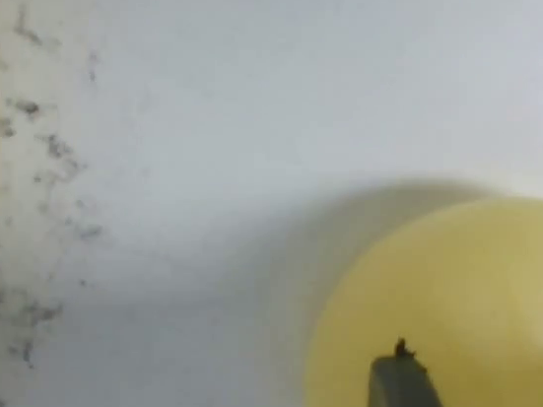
I'd like the distance from the camera to the spot at pixel x=374, y=322. I need it in centimetres. Digits only. 13.0
So how far is the spot at pixel x=448, y=249 from the spot at pixel x=149, y=38 (centimetres)? Digits only. 5.7
So is the spot at pixel x=448, y=249 further from the camera than 6 centimeters, would you say? Write 1 for yes and 0 for no. 1
What is the distance between the camera and the spot at pixel x=285, y=364 (centimetres)? Digits only. 15.3
Estimate how far from the lens the spot at pixel x=453, y=67 is. I need it in centimetres. Digits only. 14.5
